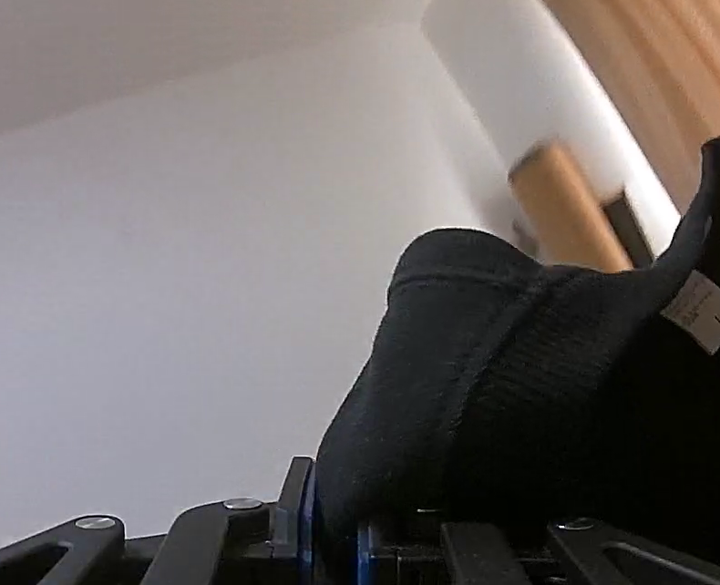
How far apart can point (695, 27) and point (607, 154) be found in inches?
23.25

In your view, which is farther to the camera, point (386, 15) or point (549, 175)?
point (386, 15)

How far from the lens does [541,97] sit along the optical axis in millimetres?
2265

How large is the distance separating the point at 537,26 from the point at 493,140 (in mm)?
537

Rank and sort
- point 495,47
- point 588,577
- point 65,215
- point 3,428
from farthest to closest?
point 495,47
point 65,215
point 3,428
point 588,577

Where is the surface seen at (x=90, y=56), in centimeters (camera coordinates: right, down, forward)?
(-87.6, -78.0, 201.7)

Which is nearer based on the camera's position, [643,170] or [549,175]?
[643,170]

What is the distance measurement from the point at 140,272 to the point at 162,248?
11.0cm

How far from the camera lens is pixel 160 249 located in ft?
6.985

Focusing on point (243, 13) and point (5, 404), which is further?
point (243, 13)

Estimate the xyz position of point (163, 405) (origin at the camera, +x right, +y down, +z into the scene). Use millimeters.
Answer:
(-586, 338, 1961)

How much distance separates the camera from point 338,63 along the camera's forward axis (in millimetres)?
2582

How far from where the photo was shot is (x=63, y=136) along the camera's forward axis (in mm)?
2167

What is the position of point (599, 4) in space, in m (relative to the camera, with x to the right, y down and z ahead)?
(0.722, -0.866, 1.830)

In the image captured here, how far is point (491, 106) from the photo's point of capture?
8.279ft

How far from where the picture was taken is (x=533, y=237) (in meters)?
2.523

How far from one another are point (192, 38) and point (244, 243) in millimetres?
743

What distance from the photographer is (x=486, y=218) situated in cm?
252.1

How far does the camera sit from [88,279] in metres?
2.032

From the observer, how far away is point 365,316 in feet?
7.357

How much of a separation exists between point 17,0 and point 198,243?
38.29 inches

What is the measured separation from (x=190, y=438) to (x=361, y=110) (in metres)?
1.365

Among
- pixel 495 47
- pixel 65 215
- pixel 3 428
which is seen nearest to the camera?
pixel 3 428
